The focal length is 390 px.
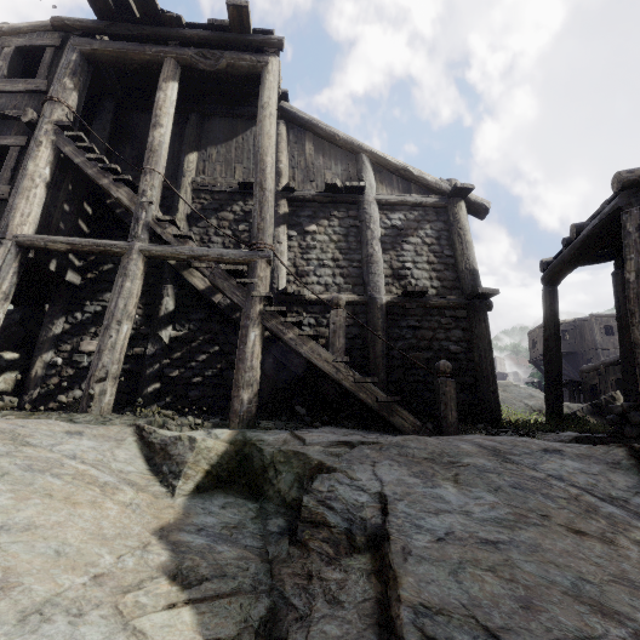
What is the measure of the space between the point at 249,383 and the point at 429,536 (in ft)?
12.6

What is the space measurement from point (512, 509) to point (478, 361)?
6.08 metres

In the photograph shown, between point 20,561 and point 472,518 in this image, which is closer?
point 20,561

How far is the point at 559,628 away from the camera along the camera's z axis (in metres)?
2.49

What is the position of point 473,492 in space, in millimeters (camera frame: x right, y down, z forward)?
(1387, 1556, 3696)

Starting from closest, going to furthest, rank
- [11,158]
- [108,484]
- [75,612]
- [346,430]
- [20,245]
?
[75,612]
[108,484]
[346,430]
[20,245]
[11,158]

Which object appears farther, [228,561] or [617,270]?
[617,270]

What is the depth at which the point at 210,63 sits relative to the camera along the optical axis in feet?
27.8

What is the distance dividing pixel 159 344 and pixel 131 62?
651 cm

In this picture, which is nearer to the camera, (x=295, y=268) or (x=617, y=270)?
(x=295, y=268)

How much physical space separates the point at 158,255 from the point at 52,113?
415cm

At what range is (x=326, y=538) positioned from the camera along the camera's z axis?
3.79 metres

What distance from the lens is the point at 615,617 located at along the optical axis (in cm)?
257

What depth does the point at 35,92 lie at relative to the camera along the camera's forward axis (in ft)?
26.5

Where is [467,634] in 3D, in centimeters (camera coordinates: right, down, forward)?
(91, 194, 258)

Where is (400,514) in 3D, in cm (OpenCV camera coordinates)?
(70, 170, 357)

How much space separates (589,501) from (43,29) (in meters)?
13.2

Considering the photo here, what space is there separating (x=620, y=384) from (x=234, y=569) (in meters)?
21.7

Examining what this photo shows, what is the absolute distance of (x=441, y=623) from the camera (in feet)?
8.69

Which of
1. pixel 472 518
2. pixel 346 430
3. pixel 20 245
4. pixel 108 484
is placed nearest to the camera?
pixel 472 518

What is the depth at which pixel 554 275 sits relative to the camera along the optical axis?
1145 cm

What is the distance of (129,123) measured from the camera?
1034 centimetres

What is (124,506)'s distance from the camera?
3.71 metres
